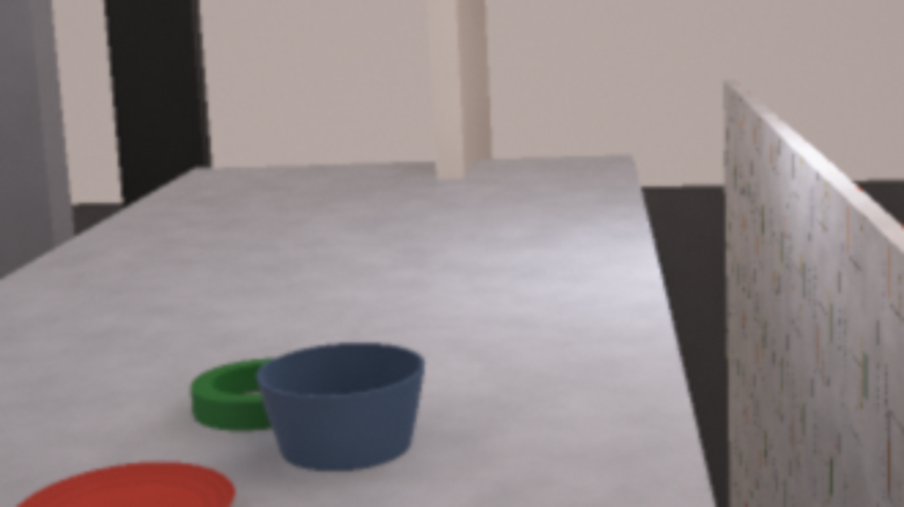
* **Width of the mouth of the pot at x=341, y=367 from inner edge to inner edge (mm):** 120
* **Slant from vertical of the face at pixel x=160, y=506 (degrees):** 90
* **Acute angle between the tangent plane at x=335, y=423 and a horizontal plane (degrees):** 78
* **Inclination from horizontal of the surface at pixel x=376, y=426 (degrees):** 77
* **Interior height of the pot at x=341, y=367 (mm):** 56
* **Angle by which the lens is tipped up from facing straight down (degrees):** 77
